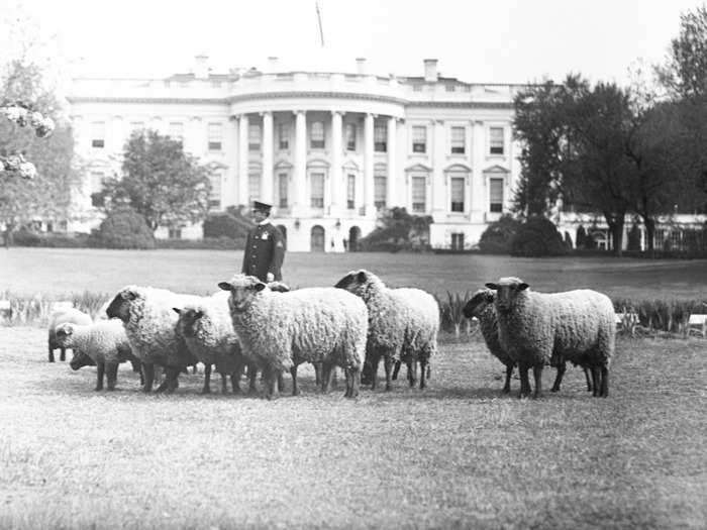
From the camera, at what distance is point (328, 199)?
202ft

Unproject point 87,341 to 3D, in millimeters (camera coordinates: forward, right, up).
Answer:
(14609, -3472, -1002)

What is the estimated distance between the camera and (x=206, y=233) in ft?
131

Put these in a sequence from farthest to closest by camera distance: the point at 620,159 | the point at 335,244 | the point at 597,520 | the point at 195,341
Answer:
the point at 335,244 → the point at 620,159 → the point at 195,341 → the point at 597,520

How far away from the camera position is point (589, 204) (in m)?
30.7

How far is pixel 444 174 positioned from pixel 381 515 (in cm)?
6548

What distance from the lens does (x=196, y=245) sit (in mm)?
37188

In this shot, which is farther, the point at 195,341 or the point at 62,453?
the point at 195,341

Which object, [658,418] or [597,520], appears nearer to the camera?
[597,520]

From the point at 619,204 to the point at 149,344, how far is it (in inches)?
749

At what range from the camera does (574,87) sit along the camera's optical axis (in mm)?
34938

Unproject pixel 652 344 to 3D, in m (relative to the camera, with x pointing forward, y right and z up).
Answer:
(19.41, 5.19, -1.38)

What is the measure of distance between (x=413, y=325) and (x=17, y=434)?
5.96 metres

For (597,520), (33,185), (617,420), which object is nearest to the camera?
(597,520)

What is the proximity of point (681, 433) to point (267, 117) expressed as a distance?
49500 millimetres

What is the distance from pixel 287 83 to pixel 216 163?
7.02 m

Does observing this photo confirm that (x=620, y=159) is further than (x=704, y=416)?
Yes

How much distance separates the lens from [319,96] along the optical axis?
195 ft

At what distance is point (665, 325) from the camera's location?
68.9 feet

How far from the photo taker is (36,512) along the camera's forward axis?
7.18 metres

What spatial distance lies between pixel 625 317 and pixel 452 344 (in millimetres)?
3272

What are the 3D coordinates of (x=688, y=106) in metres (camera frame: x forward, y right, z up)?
(24.64, 7.37, 3.49)

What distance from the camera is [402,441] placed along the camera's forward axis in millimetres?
9852
